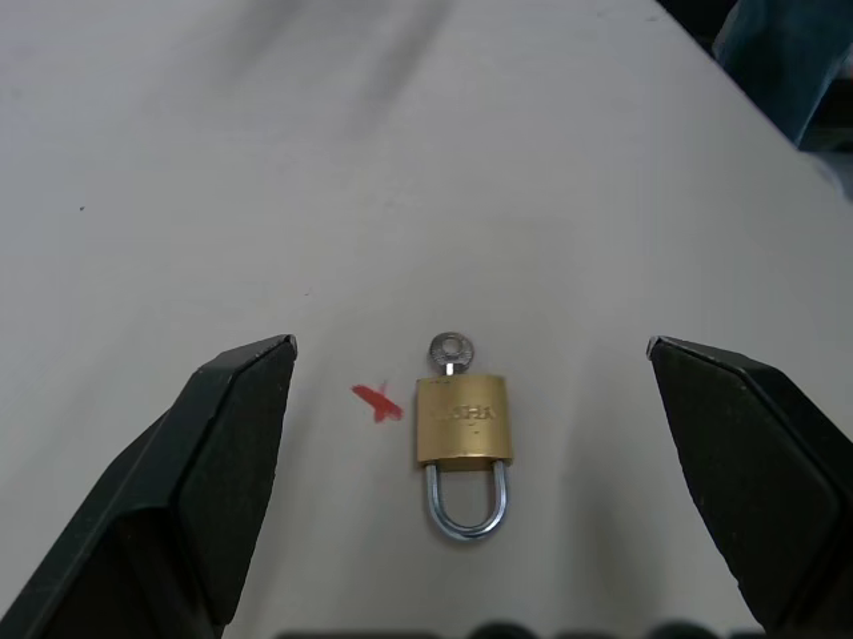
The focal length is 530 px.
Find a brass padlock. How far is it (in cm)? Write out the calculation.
Location: (463, 409)
Endpoints: (465, 337), (465, 539)
Apparent span = 539 - 337 = 202 px
Actual span: about 5.3 cm
Depth = focal length * actual span / apparent span = 530 * 5.3 / 202 = 13.9 cm
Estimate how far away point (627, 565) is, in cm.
11.0
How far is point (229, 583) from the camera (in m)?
0.07
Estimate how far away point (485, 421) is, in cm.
12.6
